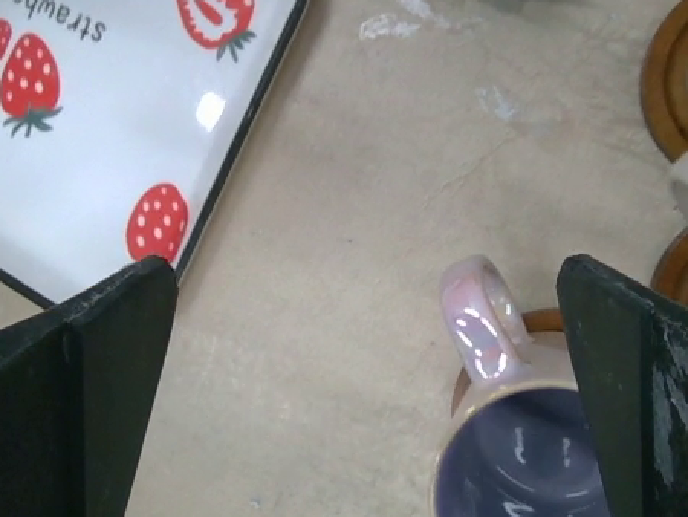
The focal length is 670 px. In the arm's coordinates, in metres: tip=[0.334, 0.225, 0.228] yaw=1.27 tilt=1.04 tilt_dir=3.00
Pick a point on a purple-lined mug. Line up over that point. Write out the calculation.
Purple-lined mug: pixel (511, 462)
Spot straight below the gripper: (449, 272)
Offset right in the image ≈ 0.015 m
Offset up in the image ≈ -0.094 m
Image right, in the arm's axes = (cos(yaw), sin(yaw)) = (cos(1.27), sin(1.27)) = (0.296, 0.955)
Image up, in the arm's axes = (-sin(yaw), cos(yaw)) = (-0.955, 0.296)
Move = offset right * image right + offset up * image up = 0.015 * (0.296, 0.955) + (-0.094) * (-0.955, 0.296) = (0.094, -0.013) m
Goal = tip + move = (0.334, 0.225) + (0.094, -0.013) = (0.428, 0.212) m
Length of the move = sqrt(0.094^2 + (-0.013)^2) = 0.095 m
Lined up already (within 0.02 m)? 0.095 >= 0.02, so no
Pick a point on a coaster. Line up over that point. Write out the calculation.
Coaster: pixel (678, 130)
Spot straight below the gripper: (449, 272)
Offset right in the image ≈ 0.099 m
Offset up in the image ≈ 0.068 m
Image right, in the arm's axes = (cos(yaw), sin(yaw)) = (cos(1.27), sin(1.27)) = (0.296, 0.955)
Image up, in the arm's axes = (-sin(yaw), cos(yaw)) = (-0.955, 0.296)
Move = offset right * image right + offset up * image up = 0.099 * (0.296, 0.955) + 0.068 * (-0.955, 0.296) = (-0.036, 0.115) m
Goal = tip + move = (0.334, 0.225) + (-0.036, 0.115) = (0.298, 0.340) m
Length of the move = sqrt((-0.036)^2 + 0.115^2) = 0.121 m
Lined up already (within 0.02 m)? 0.121 >= 0.02, so no
